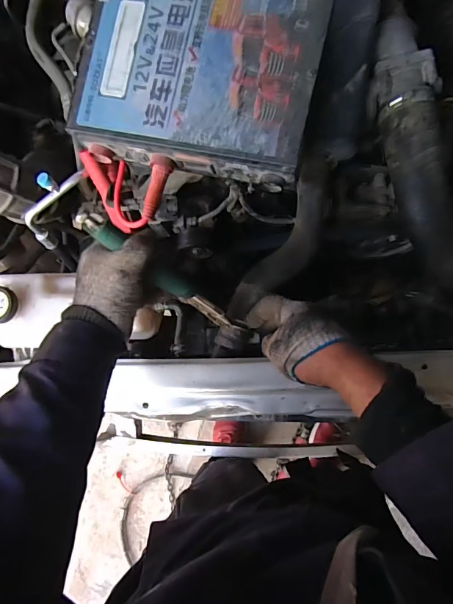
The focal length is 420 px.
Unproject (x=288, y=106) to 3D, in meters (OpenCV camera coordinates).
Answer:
(0.072, -0.222, 0.496)

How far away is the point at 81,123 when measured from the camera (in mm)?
530

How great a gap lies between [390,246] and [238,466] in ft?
1.631

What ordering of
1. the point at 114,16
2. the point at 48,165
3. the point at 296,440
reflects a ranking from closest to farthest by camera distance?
the point at 114,16 < the point at 48,165 < the point at 296,440

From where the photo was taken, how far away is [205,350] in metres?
0.609

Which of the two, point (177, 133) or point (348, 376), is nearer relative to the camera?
point (348, 376)

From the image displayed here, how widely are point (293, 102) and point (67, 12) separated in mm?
451

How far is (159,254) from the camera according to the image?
90.1 centimetres

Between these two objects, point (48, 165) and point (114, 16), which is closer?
point (114, 16)

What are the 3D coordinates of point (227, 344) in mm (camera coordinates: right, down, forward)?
(1, 58, 549)

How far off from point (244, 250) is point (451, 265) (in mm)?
334

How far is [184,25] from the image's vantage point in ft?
1.731

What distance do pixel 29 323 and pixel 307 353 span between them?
389mm

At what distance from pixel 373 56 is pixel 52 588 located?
694 mm

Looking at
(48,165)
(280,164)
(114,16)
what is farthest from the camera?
(48,165)

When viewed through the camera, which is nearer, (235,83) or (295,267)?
(235,83)

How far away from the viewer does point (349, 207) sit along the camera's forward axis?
694mm

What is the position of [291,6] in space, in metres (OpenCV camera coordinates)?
(0.076, -0.338, 0.507)

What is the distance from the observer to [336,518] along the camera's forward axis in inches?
12.86

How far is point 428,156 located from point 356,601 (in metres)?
0.519

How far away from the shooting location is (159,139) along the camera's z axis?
1.703 ft

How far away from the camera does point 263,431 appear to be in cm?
137.5

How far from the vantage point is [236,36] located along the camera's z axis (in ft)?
1.681
